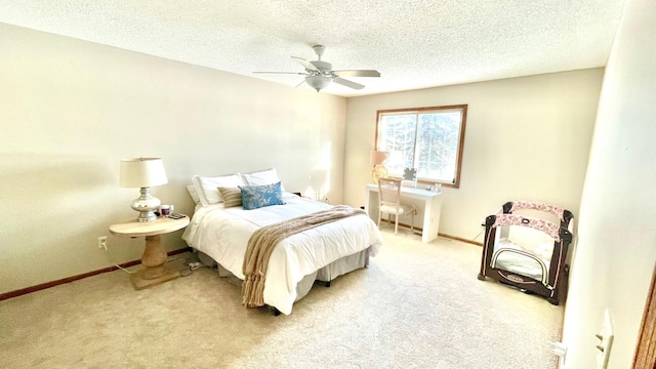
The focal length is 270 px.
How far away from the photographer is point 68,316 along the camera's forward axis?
88.5 inches

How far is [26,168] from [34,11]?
1.33m

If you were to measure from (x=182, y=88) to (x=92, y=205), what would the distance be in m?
1.63

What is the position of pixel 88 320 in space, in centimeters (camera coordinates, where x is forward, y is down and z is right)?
(221, 110, -194)

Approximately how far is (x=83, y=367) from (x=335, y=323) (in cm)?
173

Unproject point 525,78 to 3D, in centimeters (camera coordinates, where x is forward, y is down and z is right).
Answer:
(347, -135, 252)

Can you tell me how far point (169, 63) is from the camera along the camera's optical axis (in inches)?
126

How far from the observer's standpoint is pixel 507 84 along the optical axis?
361 cm

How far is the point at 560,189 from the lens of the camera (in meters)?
3.33

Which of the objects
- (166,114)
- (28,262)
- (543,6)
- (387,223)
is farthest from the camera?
(387,223)

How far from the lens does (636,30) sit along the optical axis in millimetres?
1128

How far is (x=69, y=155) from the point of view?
2666 millimetres

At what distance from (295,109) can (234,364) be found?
379cm

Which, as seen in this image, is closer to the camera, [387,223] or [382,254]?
[382,254]

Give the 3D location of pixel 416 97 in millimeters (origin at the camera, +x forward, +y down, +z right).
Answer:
(4500, -1433, 1467)

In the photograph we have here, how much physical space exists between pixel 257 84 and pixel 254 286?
2977mm

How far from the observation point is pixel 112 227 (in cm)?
261

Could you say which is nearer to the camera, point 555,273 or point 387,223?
point 555,273

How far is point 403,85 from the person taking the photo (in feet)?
13.8

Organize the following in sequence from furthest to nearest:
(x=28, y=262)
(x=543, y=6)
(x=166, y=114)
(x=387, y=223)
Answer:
(x=387, y=223) > (x=166, y=114) > (x=28, y=262) > (x=543, y=6)

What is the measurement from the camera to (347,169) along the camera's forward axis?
18.7 ft

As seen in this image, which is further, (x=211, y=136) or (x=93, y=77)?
(x=211, y=136)

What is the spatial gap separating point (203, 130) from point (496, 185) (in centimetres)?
408
